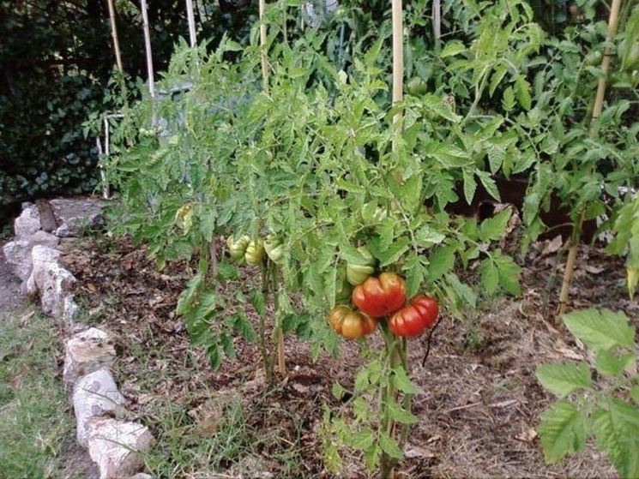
> What distance is the tomato leaf @ (600, 328) from the camera at (m)?
roughly 1.22 m
> How far into the scene is the plant stem @ (262, 326), counting from the camera (m)?
roughly 2.02 m
> If I drew a straight line from the ripe red tomato @ (380, 295) to the unripe green tomato @ (360, 269), how long would it be (m)?
roughly 0.06 m
> distance camera the unripe green tomato @ (360, 269)
Give it in m.
roughly 1.46 m
